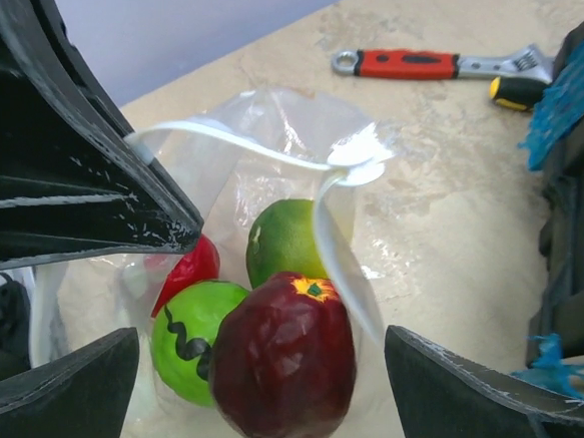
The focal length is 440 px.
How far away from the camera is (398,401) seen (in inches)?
5.14

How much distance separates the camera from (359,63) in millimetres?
487

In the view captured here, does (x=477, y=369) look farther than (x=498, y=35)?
No

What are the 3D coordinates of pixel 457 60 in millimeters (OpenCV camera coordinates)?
(174, -167, 473)

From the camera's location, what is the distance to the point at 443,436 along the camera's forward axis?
99mm

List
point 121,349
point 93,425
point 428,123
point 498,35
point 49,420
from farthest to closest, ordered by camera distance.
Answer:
1. point 498,35
2. point 428,123
3. point 121,349
4. point 93,425
5. point 49,420

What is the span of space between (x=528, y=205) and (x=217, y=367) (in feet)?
1.054

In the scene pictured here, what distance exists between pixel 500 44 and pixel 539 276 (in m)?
0.281

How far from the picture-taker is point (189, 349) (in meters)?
0.212

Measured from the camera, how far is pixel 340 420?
20.8 centimetres

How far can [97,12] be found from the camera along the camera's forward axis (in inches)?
17.39

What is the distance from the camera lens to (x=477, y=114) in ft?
1.479

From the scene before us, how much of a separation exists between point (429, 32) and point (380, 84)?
0.335 ft

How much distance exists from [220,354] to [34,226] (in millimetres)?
100

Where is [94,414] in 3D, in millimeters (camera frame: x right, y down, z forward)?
(-48, 48, 102)

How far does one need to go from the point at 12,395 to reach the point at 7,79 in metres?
0.076

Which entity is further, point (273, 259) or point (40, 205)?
point (273, 259)

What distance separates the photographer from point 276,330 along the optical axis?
18.9 cm

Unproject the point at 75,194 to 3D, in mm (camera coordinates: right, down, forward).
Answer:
(-67, -7, 130)

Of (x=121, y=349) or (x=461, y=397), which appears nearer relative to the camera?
(x=461, y=397)

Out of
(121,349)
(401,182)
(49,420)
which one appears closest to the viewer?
(49,420)

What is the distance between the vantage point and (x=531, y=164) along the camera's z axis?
33.2 centimetres

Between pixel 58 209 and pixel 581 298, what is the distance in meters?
0.229
